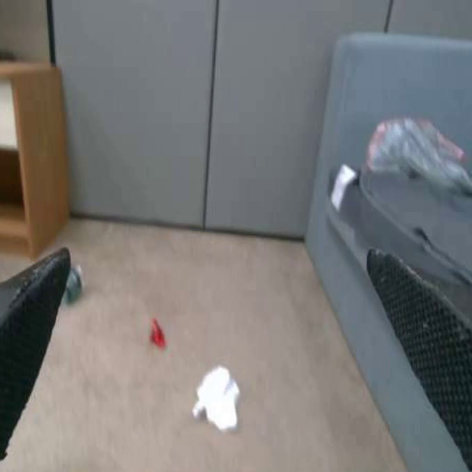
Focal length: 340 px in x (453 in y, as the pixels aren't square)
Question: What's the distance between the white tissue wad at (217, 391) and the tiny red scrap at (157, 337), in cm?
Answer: 22.1 centimeters

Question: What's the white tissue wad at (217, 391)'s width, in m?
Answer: 0.081 meters

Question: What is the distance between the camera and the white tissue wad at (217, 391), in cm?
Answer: 69.9 centimeters

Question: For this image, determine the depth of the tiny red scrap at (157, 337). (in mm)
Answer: 863 millimeters

